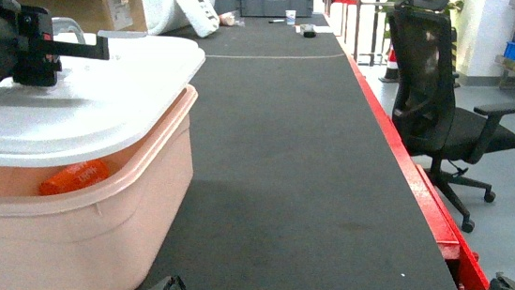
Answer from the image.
### Robot self-check: advance 42 cm in gripper direction; still short of the box at (83, 246)?
A) No
B) Yes
A)

### From the wrist camera, does the box at (83, 246) show up left or right of the gripper?
A) right
B) left
B)

